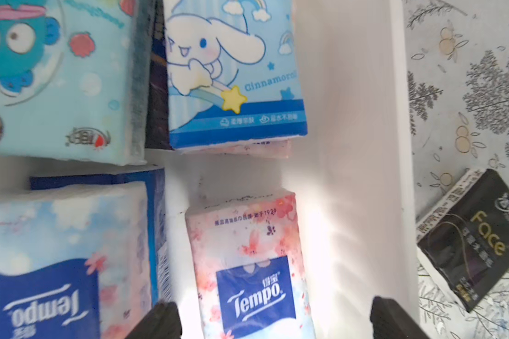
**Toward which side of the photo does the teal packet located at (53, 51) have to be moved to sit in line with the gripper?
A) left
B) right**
B

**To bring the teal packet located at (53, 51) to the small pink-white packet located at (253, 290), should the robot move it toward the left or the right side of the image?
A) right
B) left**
A

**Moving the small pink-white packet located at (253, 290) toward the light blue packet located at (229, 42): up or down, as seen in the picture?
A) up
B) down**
A

